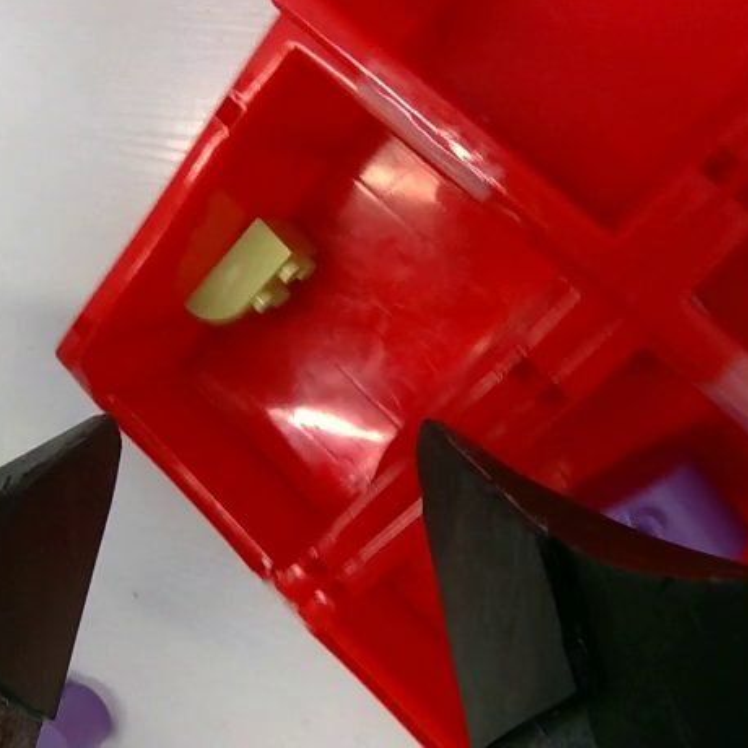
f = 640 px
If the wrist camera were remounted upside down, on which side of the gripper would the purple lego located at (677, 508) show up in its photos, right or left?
left

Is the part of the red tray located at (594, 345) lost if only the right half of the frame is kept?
no

